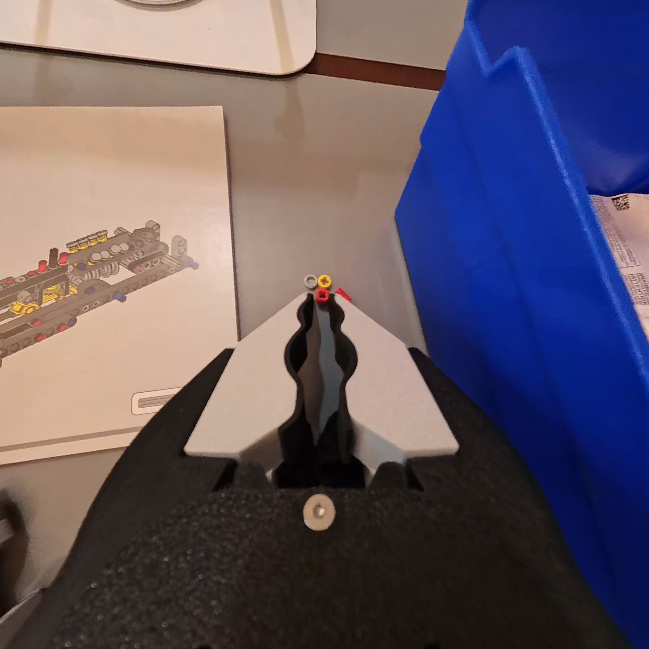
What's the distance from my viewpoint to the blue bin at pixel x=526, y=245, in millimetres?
The blue bin at pixel x=526, y=245 sits about 74 millimetres away.

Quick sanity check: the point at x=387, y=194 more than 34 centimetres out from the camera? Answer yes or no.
no

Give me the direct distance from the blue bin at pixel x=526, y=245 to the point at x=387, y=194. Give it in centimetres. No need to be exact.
Looks like 12 centimetres.

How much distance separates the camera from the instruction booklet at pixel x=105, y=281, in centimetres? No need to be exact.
14 centimetres or so.

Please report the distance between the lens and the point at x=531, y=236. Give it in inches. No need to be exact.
Around 3 inches.

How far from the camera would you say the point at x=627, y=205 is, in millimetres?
Approximately 186 millimetres.

